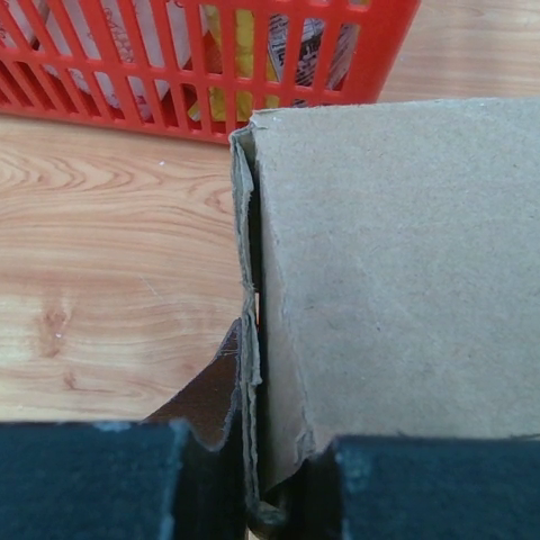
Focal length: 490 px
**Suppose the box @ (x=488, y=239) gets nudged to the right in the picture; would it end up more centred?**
no

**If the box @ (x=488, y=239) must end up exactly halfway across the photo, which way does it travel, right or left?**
left

